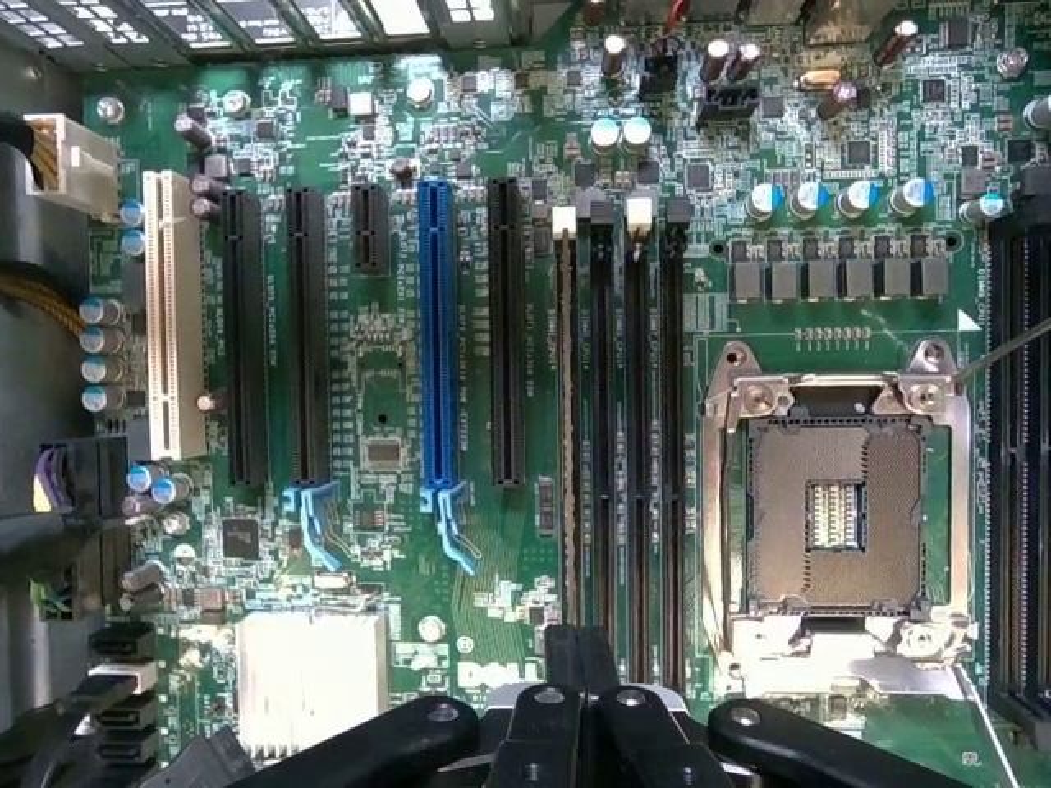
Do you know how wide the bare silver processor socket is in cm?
7.8
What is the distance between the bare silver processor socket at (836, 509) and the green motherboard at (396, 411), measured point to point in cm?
13.5
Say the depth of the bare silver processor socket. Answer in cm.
19.0
